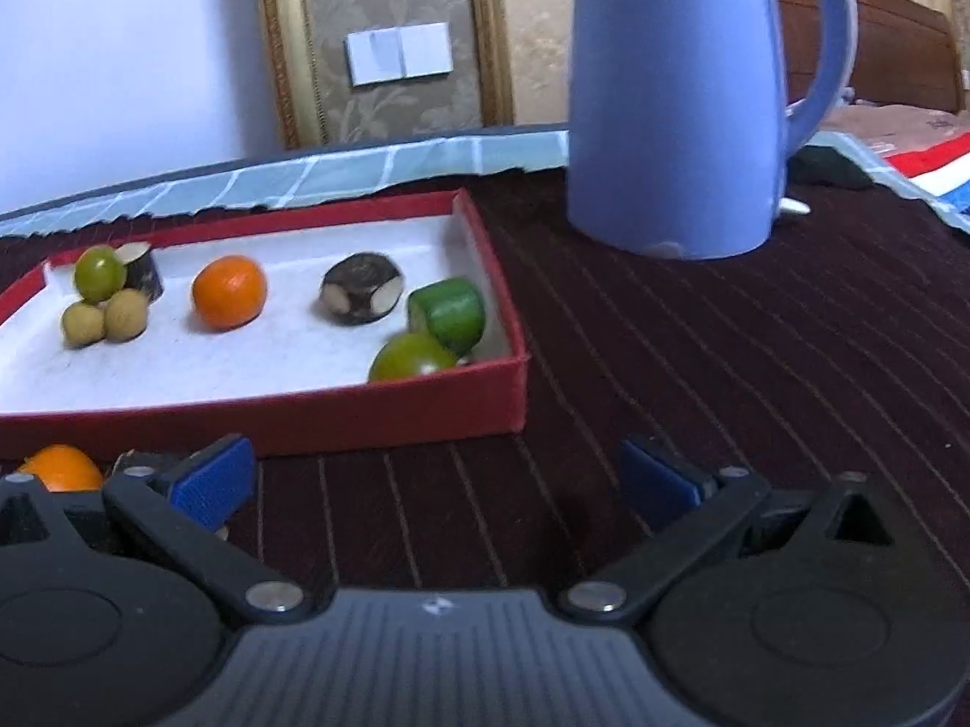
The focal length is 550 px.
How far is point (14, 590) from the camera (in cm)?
4.5
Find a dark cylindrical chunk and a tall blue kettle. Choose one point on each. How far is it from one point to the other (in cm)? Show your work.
Dark cylindrical chunk: at (365, 284), depth ≈ 26.5 cm
Tall blue kettle: at (684, 134), depth ≈ 28.0 cm
Offset in the image plane ≈ 19.6 cm
Depth offset = 28.0 - 26.5 = 1.5 cm
Total distance = √(offset in the image plane² + depth offset²) = √(19.6² + 1.5²) = 19.7 cm
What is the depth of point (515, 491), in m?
0.174
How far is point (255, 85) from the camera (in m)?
0.904
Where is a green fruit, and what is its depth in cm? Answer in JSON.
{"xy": [99, 274], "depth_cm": 27.5}
